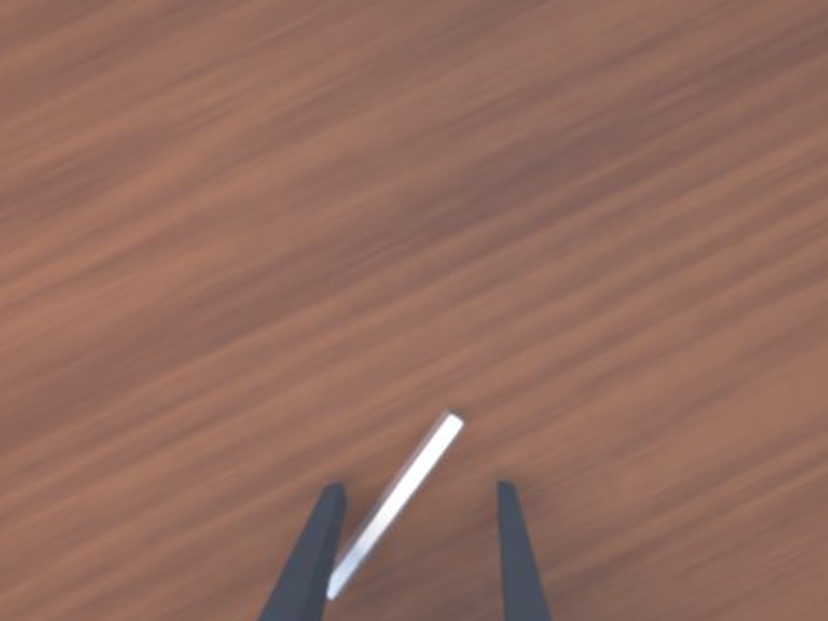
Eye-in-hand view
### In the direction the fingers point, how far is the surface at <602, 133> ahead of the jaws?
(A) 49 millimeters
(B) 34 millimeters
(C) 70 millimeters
(B) 34 millimeters

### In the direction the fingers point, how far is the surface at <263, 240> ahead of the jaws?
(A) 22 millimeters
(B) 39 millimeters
(A) 22 millimeters

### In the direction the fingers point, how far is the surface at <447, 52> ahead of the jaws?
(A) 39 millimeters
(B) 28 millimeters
(A) 39 millimeters

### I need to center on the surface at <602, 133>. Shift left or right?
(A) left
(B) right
(B) right

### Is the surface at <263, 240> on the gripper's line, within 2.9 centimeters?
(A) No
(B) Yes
(A) No

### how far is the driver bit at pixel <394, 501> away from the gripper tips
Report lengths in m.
0.005 meters

